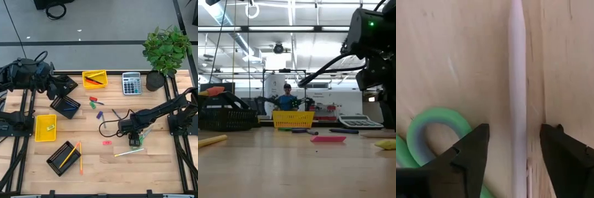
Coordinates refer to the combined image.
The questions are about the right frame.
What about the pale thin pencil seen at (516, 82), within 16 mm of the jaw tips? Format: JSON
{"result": false}
